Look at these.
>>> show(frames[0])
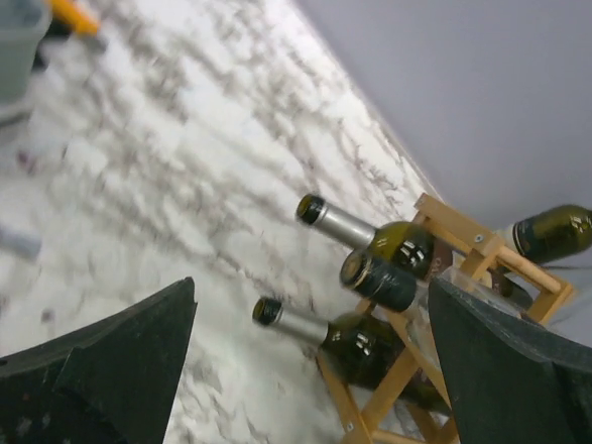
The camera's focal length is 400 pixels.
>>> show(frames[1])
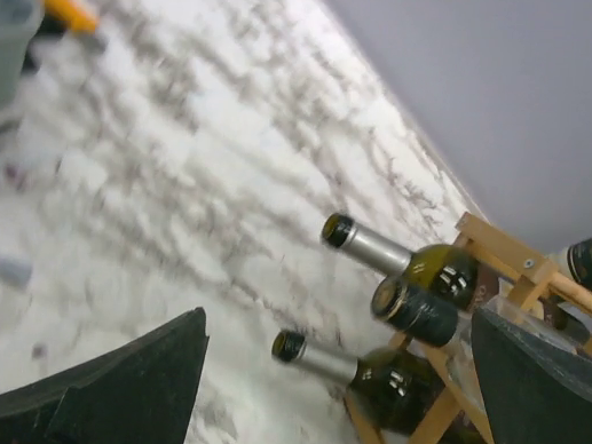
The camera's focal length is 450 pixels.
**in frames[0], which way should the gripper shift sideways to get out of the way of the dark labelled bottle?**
left

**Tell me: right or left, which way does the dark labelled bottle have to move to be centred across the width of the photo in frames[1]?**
left

